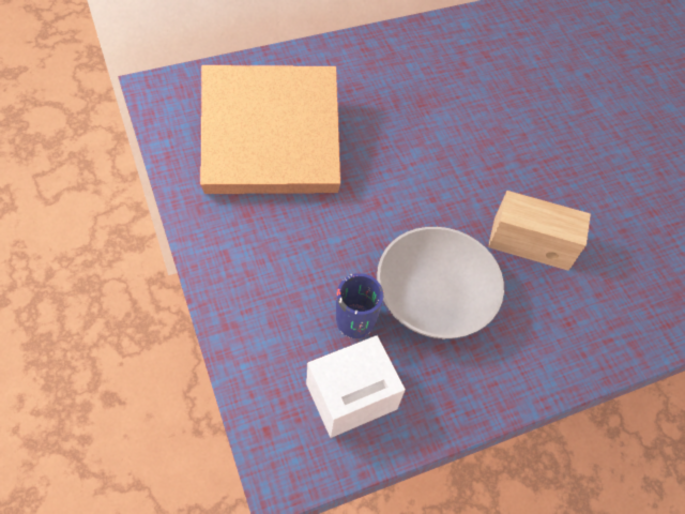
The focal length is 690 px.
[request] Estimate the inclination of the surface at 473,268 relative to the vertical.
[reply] 44 deg
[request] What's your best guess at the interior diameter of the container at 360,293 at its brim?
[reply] 1.6in
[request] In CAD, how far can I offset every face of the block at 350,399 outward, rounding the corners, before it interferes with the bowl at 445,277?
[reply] 1.5in
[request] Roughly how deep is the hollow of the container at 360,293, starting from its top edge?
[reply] 2.3in
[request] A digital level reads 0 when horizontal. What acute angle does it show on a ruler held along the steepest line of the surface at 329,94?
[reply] 19 deg
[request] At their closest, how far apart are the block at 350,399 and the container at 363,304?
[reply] 0.9in
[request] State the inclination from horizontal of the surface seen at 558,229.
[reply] 0 deg
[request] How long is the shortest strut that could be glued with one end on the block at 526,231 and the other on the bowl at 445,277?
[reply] 1.1in
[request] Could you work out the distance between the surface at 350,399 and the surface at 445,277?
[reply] 8.0in
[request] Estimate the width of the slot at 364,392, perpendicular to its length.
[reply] 0.4in
